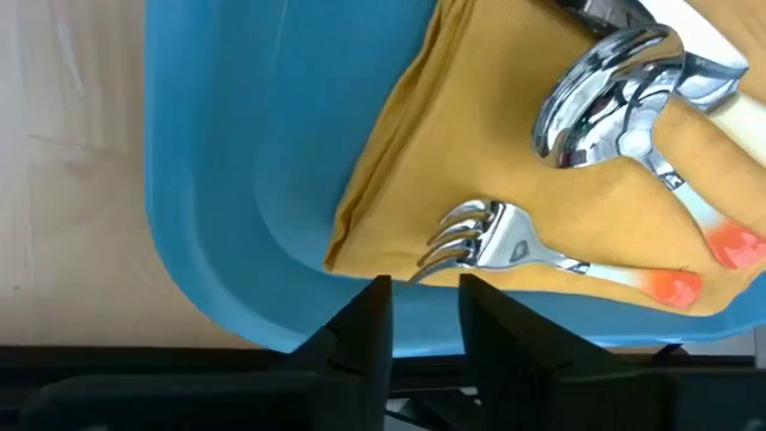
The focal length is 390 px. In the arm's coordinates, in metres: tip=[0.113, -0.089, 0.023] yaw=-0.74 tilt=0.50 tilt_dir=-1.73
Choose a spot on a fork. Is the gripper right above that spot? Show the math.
Fork: at (503, 244)
Where the gripper would land: (413, 269)
Gap right in the picture ~ 0.030 m
Gap up in the picture ~ -0.001 m
Picture right, in the arm's axes = (cos(yaw), sin(yaw)) = (cos(-0.74), sin(-0.74)) = (0.738, -0.674)
Picture up, in the arm's axes = (-sin(yaw), cos(yaw)) = (0.674, 0.738)
Move = gap right * picture right + gap up * picture up = 0.030 * (0.738, -0.674) + (-0.001) * (0.674, 0.738) = (0.021, -0.021) m
New position = tip + move = (0.113, -0.089) + (0.021, -0.021) = (0.134, -0.110) m
Length of the move = sqrt(0.021**2 + (-0.021)**2) = 0.030 m
Lined up (within 0.02 m)? 0.030 >= 0.02, so no
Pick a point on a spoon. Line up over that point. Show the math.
Spoon: at (611, 102)
Where the gripper would land: (413, 269)
Gap right in the picture ~ 0.047 m
Gap up in the picture ~ 0.046 m
Picture right, in the arm's axes = (cos(yaw), sin(yaw)) = (cos(-0.74), sin(-0.74)) = (0.738, -0.674)
Picture up, in the arm's axes = (-sin(yaw), cos(yaw)) = (0.674, 0.738)
Move = gap right * picture right + gap up * picture up = 0.047 * (0.738, -0.674) + 0.046 * (0.674, 0.738) = (0.066, 0.002) m
New position = tip + move = (0.113, -0.089) + (0.066, 0.002) = (0.179, -0.087) m
Length of the move = sqrt(0.066**2 + 0.002**2) = 0.066 m
Already lined up (within 0.02 m)? 0.066 >= 0.02, so no
